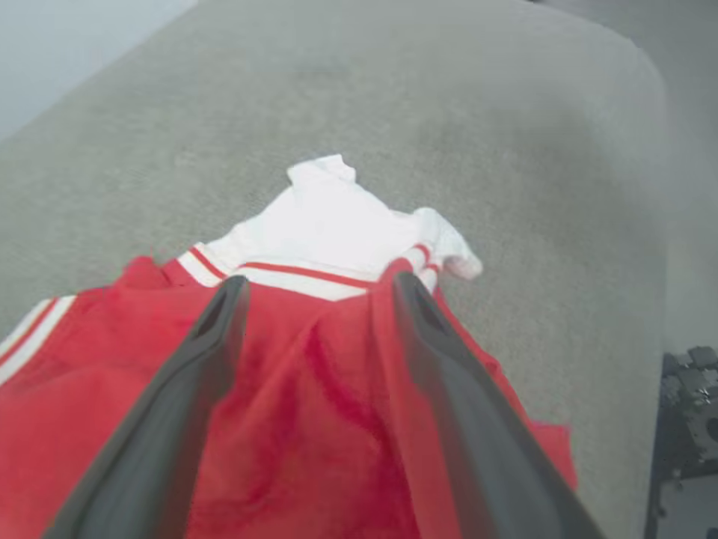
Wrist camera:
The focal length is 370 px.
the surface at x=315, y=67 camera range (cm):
31.6
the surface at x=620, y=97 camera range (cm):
33.5
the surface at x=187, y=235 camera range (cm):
21.8
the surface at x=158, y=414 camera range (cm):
6.4
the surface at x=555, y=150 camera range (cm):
29.0
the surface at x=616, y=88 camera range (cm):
34.1
